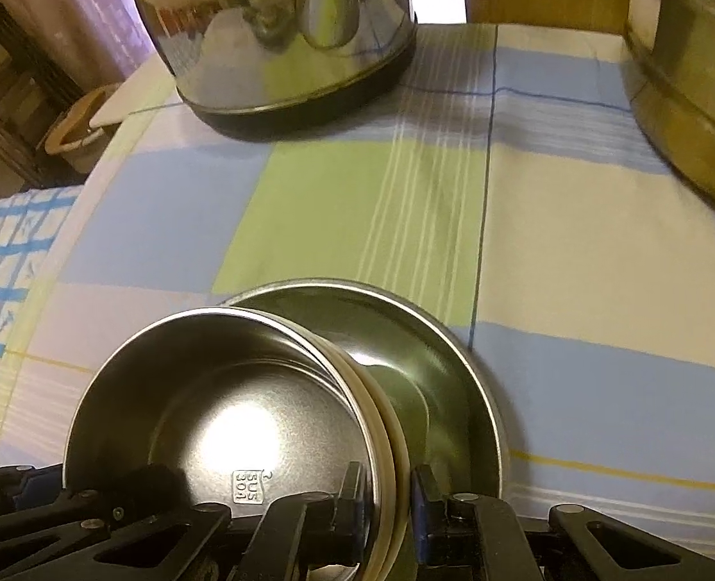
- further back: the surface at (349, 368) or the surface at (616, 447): the surface at (616, 447)
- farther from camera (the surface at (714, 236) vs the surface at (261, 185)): the surface at (261, 185)
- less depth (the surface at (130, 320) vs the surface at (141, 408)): the surface at (141, 408)
